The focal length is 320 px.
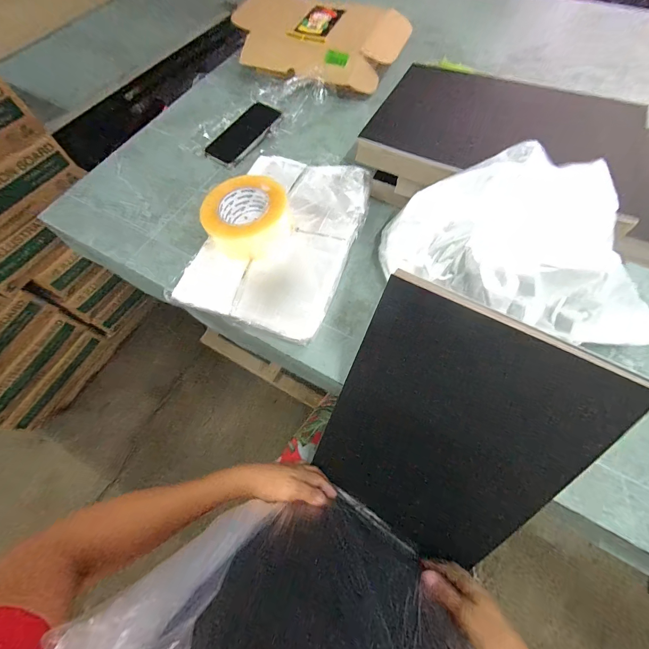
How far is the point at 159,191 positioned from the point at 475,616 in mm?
793

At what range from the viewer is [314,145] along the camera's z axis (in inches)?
25.10

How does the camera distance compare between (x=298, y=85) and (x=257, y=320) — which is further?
(x=298, y=85)

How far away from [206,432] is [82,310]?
25.93 inches

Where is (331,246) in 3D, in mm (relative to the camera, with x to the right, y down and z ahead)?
(12, -125, 491)

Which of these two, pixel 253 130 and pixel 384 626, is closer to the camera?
pixel 384 626

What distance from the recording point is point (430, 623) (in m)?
0.35

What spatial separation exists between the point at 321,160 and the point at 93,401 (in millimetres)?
1443

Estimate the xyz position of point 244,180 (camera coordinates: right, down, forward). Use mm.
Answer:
(-122, -223, 479)

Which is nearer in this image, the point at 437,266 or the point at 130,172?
the point at 437,266

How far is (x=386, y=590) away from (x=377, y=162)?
56.0 cm

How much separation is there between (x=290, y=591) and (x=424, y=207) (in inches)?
17.87

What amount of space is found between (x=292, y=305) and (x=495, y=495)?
35.7 centimetres

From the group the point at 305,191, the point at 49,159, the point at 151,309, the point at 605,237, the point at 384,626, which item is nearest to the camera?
the point at 384,626

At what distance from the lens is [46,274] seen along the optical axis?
103.2cm

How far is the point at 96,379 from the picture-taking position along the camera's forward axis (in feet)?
4.71

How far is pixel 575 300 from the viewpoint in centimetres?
37.5

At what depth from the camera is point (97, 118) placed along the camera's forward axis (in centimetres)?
106.7

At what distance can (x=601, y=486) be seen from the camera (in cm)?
36.2

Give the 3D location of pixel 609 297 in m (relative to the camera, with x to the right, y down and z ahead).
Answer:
(0.333, -0.033, 0.364)

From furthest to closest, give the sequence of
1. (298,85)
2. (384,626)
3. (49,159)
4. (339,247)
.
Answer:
(49,159)
(298,85)
(339,247)
(384,626)

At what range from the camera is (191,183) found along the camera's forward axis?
59.8cm

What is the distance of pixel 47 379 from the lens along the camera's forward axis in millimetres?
1226
